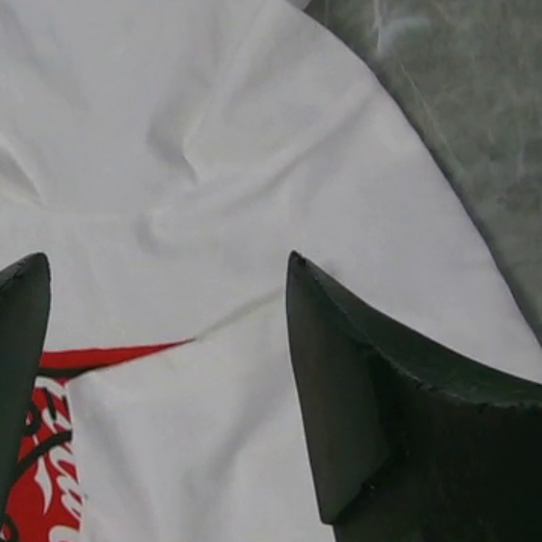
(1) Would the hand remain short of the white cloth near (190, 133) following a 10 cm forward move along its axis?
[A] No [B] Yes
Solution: B
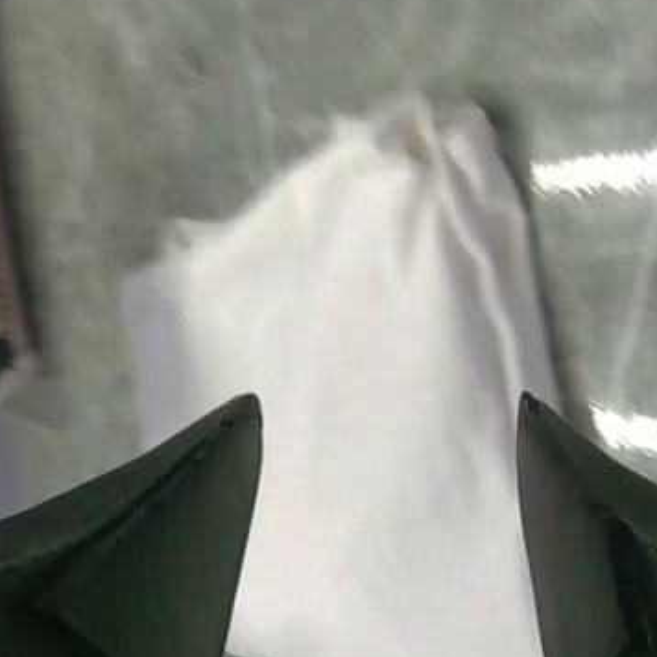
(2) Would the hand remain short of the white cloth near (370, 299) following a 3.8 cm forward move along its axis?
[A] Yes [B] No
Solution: A
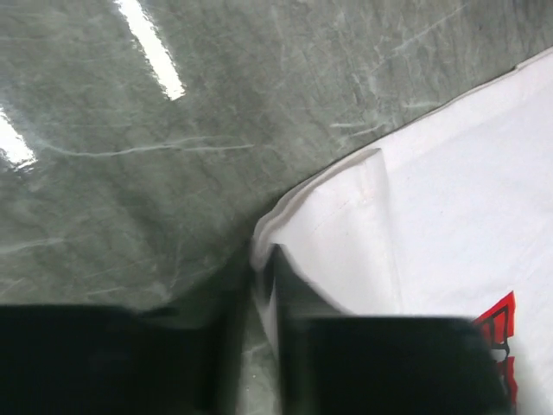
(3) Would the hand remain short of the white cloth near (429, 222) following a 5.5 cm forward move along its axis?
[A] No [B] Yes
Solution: B
